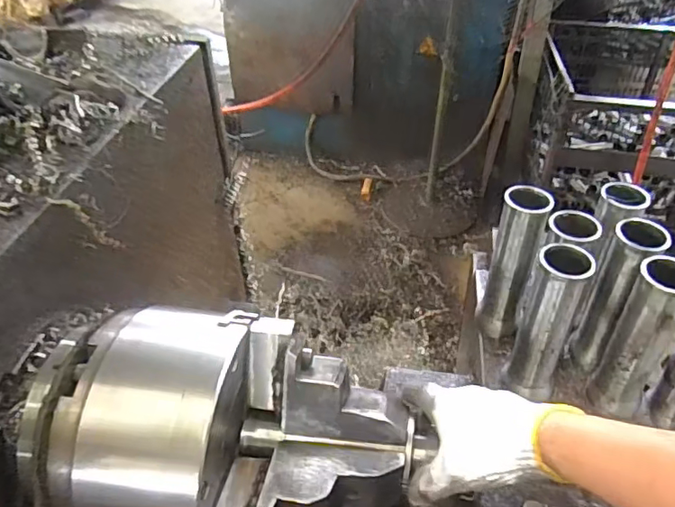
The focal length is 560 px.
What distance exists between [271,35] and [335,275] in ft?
3.453

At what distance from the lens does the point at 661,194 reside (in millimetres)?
1903

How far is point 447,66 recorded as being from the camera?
6.258ft

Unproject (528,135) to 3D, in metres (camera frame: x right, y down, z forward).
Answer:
(0.753, -0.464, 2.151)

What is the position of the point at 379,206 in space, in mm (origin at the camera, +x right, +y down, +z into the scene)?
(177, -196, 2308)

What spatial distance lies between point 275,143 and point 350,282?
0.865 metres

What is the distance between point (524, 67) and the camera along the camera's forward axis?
199.0 cm

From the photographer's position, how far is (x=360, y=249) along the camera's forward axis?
210.6cm

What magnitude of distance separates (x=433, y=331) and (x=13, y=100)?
1474 millimetres

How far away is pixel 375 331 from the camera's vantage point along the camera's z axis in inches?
68.04

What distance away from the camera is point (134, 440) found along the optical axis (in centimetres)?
42.3

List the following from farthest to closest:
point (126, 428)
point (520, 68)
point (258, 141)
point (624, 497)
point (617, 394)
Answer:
1. point (258, 141)
2. point (520, 68)
3. point (617, 394)
4. point (126, 428)
5. point (624, 497)

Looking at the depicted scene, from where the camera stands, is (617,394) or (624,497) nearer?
(624,497)

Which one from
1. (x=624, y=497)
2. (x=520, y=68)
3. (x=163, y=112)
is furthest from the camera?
(x=520, y=68)

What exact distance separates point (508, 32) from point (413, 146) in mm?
603

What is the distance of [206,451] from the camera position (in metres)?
0.414

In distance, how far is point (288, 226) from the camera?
220.0 centimetres

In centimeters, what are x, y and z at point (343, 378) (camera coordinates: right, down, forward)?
(0.6, 10.8, 48.6)

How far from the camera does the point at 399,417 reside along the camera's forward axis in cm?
48.3

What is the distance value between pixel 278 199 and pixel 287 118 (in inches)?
14.27

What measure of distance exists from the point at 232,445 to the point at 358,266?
1572mm

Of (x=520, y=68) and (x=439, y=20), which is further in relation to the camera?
(x=520, y=68)

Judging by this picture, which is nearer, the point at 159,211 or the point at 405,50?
the point at 159,211
